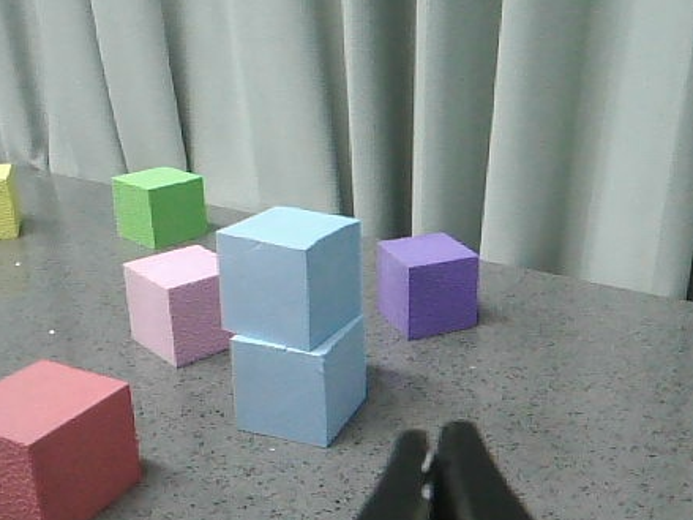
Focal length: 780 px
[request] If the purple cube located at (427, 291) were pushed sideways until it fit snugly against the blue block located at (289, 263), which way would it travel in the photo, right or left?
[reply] left
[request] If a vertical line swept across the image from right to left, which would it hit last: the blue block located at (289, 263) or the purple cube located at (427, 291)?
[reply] the blue block
